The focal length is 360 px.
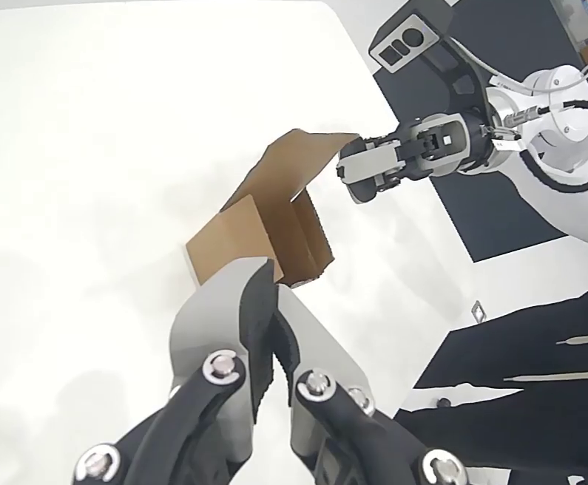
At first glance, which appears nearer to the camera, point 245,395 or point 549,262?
point 245,395

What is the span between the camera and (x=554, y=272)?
314.8 cm

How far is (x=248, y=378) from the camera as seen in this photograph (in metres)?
0.081

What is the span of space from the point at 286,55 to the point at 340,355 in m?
0.560

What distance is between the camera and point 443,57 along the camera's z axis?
341 millimetres

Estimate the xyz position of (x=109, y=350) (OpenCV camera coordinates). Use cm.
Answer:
(-15.5, 8.9, 27.6)

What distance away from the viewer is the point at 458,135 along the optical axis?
0.320m

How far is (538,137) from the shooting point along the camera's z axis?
0.372m

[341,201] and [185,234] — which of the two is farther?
[341,201]

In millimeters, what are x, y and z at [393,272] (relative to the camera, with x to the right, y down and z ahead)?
(151, 46, 547)

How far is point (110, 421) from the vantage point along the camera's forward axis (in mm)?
256

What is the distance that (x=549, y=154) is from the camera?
0.379 meters

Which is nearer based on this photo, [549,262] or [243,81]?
[243,81]

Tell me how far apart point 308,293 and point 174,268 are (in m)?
0.168

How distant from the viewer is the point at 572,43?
93.9 centimetres

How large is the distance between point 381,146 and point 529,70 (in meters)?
0.971

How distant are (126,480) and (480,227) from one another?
1.332 metres

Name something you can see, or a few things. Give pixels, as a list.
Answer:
- carton [267, 222]
